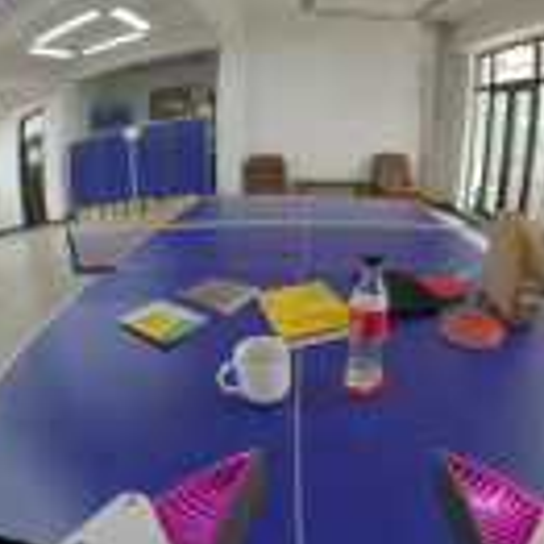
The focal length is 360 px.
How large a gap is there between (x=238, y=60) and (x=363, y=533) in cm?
643.5

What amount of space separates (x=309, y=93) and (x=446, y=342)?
6130 millimetres

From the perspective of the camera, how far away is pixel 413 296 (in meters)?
0.902

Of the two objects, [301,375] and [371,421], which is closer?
[371,421]

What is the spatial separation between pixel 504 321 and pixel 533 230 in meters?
0.258

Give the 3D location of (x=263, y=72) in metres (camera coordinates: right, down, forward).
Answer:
(-0.326, -3.557, 5.780)

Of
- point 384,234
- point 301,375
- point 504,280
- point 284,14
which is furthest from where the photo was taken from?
point 284,14

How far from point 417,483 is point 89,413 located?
1.873ft

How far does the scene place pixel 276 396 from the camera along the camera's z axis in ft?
1.896

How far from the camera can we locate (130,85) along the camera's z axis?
7935 millimetres

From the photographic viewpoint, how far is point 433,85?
5.559 m

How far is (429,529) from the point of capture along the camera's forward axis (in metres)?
0.326

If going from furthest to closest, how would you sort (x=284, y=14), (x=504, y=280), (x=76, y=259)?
1. (x=284, y=14)
2. (x=76, y=259)
3. (x=504, y=280)

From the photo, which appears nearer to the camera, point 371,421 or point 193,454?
point 193,454

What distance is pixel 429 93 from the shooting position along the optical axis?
5633mm

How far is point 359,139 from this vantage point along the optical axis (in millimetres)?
6104

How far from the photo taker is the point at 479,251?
134.5cm

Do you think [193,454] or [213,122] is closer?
[193,454]

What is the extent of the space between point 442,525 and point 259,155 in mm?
6220

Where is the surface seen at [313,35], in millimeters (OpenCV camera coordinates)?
(468, -4256, 5429)

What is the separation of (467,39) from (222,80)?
407.3cm

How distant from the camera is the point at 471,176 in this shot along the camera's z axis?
531.9 cm

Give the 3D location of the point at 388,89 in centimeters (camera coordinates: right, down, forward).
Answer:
(187.8, -335.3, 569.5)
